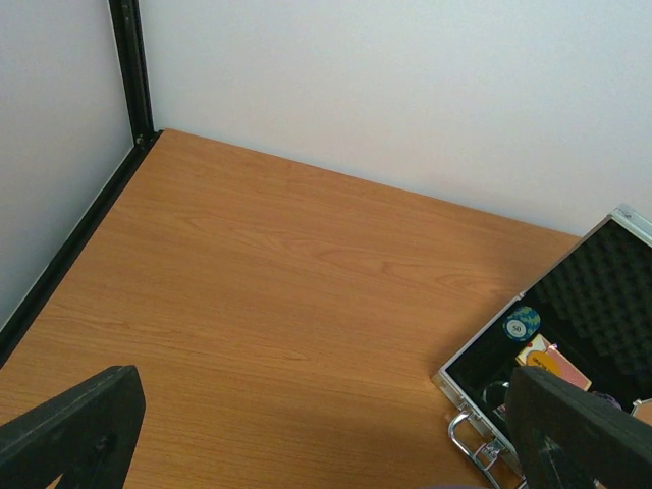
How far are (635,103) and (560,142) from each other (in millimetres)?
106

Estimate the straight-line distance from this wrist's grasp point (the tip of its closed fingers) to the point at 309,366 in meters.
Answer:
0.418

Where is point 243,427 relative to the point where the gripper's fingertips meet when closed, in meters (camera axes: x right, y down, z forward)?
(-0.086, 0.164, 0.340)

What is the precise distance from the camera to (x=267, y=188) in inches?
26.64

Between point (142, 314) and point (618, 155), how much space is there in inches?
30.64

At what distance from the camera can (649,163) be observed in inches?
26.24

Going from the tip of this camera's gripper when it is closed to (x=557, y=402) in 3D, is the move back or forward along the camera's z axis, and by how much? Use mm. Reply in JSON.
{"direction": "back", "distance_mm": 21}

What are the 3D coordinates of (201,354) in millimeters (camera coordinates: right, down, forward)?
(-144, 128, 475)

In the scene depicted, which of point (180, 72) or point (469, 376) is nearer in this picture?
point (469, 376)

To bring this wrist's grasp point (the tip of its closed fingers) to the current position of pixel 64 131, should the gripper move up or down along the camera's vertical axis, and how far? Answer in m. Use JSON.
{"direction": "up", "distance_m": 0.188}

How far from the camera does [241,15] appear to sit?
1.871 ft

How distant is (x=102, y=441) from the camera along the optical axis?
0.080 metres

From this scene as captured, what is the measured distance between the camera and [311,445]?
17.27 inches

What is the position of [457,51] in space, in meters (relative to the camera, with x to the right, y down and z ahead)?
(0.196, -0.282, 0.570)

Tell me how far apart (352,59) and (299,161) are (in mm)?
211

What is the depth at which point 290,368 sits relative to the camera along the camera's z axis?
1.605 ft

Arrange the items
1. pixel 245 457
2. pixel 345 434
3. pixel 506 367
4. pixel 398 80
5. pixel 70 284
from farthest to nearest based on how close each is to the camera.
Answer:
pixel 398 80
pixel 506 367
pixel 70 284
pixel 345 434
pixel 245 457

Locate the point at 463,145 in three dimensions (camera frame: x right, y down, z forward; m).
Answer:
(0.242, -0.174, 0.682)

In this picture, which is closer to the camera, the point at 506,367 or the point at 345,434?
the point at 345,434

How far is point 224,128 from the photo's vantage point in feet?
2.335

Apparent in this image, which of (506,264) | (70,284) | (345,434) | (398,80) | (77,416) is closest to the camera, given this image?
(77,416)

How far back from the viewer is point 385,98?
0.636 meters

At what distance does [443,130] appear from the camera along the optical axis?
667mm

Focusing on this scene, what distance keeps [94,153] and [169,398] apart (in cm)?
39.8

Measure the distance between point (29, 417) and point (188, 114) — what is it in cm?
71.0

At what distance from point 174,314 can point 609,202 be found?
0.777 metres
